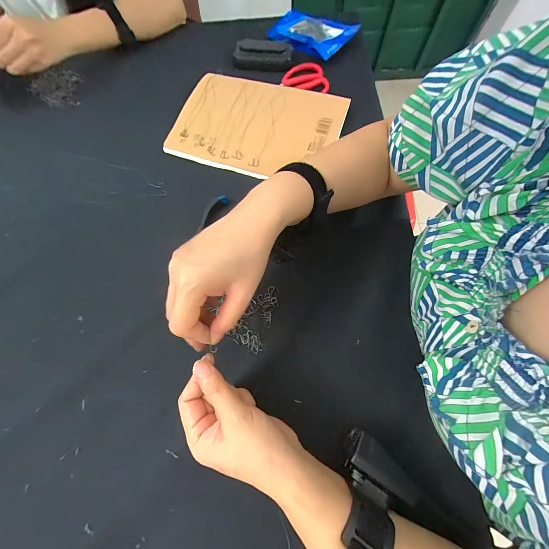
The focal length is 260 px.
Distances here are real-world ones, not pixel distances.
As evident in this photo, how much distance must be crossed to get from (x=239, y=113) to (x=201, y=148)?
0.284 feet

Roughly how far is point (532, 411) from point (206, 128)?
19.30 inches

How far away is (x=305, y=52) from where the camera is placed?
47.7cm

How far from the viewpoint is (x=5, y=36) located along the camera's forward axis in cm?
39.1

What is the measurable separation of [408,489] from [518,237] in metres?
0.229

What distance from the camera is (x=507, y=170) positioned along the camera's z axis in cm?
18.8

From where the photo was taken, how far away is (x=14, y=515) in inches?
10.36

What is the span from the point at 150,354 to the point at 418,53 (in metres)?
1.928

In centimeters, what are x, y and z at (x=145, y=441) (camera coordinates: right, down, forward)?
(-13.7, 17.9, 28.0)

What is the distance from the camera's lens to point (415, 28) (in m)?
1.272

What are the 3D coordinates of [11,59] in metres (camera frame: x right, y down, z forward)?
(-0.413, -0.338, 0.412)

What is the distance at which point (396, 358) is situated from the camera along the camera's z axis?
1.012 ft

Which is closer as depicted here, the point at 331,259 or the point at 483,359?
the point at 483,359

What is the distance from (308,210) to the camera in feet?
0.842

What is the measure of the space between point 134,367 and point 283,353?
17.8 centimetres

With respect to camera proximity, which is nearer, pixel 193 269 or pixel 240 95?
pixel 193 269

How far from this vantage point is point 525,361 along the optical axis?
0.511ft

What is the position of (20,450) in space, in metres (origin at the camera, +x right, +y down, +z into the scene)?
(-0.274, 0.190, 0.283)

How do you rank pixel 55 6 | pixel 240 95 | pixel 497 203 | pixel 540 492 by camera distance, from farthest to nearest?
pixel 55 6
pixel 240 95
pixel 497 203
pixel 540 492

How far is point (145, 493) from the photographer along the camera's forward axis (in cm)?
26.4

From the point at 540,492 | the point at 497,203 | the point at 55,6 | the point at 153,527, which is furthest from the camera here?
the point at 55,6

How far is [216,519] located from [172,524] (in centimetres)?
4.4

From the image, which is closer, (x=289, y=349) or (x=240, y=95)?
(x=289, y=349)
